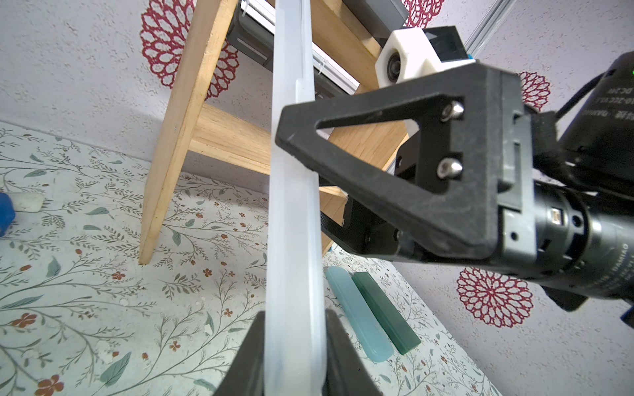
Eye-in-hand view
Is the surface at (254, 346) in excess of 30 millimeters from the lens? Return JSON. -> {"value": true}
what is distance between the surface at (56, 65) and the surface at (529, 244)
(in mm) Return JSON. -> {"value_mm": 725}
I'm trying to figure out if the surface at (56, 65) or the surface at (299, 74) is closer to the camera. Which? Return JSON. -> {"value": "surface at (299, 74)"}
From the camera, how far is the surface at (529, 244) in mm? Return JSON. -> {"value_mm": 73}
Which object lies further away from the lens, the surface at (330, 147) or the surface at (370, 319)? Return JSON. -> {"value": "surface at (370, 319)"}
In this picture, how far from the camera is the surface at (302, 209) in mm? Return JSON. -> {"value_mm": 72}
